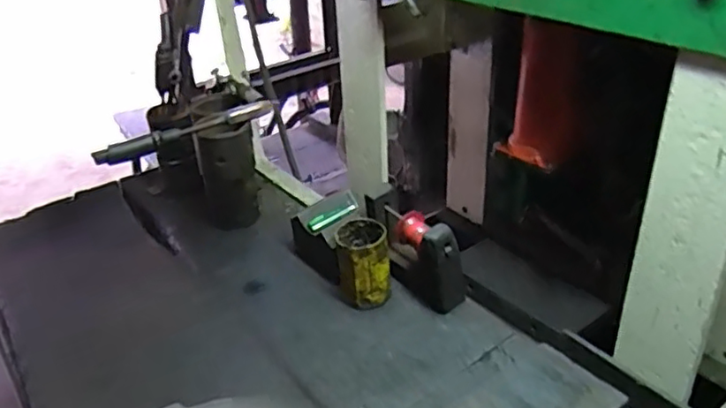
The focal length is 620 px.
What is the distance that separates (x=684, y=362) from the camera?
2.662ft

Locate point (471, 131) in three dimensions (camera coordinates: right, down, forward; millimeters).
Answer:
(257, -173, 1474)

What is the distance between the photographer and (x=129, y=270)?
109.8cm

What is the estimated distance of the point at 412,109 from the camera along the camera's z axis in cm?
271.5

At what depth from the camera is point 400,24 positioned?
4.282ft

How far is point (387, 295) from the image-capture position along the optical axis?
0.943 meters

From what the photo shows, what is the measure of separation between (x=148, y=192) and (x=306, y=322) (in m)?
0.551

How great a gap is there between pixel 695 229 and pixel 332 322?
1.636ft

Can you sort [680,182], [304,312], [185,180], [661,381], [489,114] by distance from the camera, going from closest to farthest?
[680,182] < [661,381] < [304,312] < [185,180] < [489,114]

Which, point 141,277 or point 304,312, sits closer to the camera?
point 304,312

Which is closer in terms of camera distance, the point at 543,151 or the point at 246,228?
the point at 543,151

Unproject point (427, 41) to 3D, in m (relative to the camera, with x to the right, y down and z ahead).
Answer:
(0.142, -0.355, 1.360)

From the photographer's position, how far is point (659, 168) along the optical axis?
74.3cm

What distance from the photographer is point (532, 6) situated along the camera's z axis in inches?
31.70

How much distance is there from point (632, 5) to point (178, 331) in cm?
75.3

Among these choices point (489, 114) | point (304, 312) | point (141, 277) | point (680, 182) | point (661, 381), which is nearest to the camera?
point (680, 182)

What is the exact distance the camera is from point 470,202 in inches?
60.45

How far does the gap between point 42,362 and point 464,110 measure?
1002 millimetres

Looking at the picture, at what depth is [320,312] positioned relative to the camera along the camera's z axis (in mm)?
939

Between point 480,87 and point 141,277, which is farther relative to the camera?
point 480,87

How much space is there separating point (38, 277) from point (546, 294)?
3.029 feet

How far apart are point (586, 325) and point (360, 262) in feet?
1.567

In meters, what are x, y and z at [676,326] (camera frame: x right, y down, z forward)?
(0.405, 0.158, 0.802)
